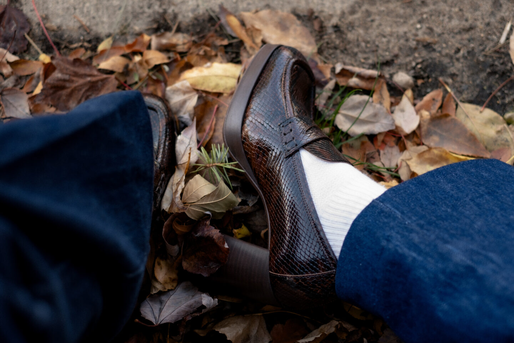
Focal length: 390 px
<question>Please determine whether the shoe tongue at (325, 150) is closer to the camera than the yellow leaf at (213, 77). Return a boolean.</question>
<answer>True</answer>
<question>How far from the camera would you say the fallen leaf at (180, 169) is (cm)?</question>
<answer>40.7 cm.</answer>
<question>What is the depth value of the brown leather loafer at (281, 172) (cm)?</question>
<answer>36.0 cm.</answer>
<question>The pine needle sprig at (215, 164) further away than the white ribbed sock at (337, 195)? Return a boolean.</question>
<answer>True</answer>
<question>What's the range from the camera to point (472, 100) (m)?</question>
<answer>0.459 m.</answer>
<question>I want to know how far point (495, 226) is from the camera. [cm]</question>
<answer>27.1 cm.</answer>
